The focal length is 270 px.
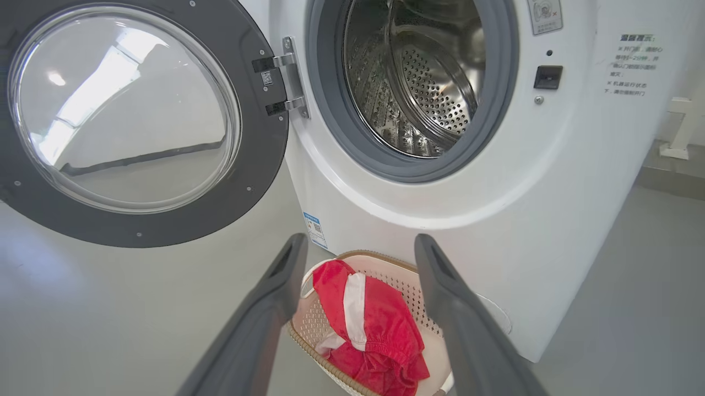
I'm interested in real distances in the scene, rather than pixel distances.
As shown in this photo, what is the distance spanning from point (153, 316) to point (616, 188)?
851 mm

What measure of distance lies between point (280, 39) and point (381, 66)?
0.279 meters

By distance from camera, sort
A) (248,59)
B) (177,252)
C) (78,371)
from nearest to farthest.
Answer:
(248,59)
(78,371)
(177,252)

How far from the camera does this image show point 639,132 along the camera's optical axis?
0.211m

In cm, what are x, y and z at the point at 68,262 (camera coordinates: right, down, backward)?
(-92.8, 21.6, -83.2)

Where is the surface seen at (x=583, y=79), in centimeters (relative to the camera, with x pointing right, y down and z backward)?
(20.1, -10.2, -22.7)

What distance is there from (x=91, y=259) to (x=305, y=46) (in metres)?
0.967

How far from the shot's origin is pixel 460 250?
0.401 m

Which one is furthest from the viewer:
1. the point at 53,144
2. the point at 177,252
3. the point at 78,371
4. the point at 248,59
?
the point at 177,252

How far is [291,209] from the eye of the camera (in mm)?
947

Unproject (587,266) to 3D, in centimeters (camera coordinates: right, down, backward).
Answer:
(26.1, 7.8, -29.1)

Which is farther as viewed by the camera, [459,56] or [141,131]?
[459,56]

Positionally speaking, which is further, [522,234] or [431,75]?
[431,75]

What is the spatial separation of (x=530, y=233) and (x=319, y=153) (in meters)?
0.382

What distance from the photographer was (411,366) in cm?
38.2

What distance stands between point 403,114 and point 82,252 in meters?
1.133

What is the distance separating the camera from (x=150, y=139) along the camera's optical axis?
378 mm

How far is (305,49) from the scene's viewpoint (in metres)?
0.438

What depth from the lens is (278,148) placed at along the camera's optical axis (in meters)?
0.508

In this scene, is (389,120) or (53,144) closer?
(53,144)

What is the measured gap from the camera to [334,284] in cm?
44.5

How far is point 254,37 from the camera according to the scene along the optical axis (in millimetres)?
415

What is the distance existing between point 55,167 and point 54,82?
0.347ft
